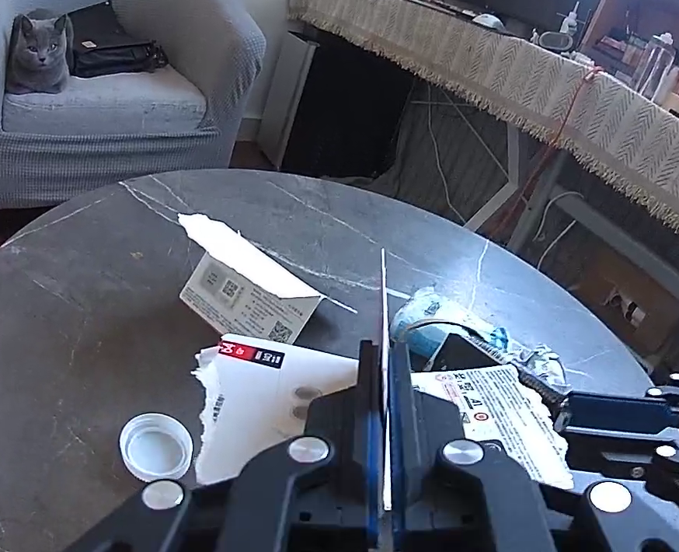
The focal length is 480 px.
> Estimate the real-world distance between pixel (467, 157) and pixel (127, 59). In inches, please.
Around 44.4 inches.
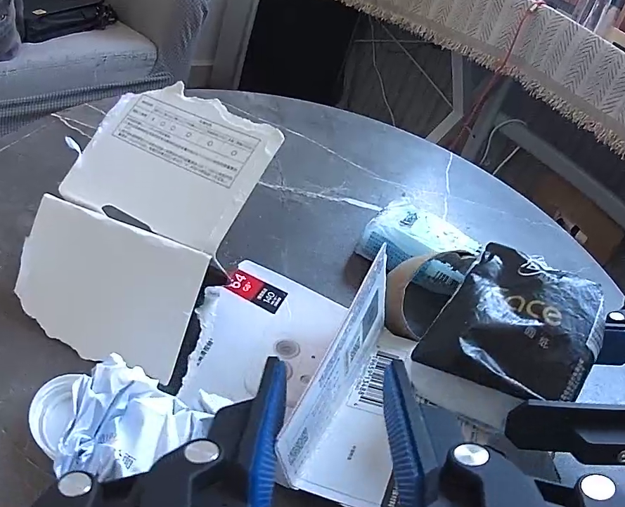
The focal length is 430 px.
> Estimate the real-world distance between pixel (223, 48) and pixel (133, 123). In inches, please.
Around 60.5 inches.
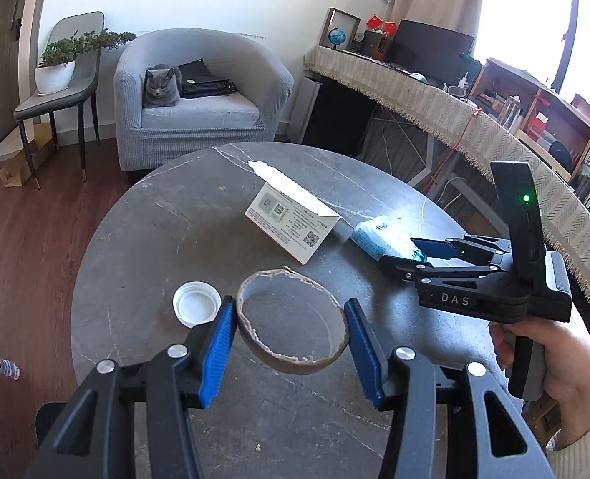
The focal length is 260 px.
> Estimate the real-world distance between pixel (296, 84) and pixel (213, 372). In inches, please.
Around 69.0 inches.
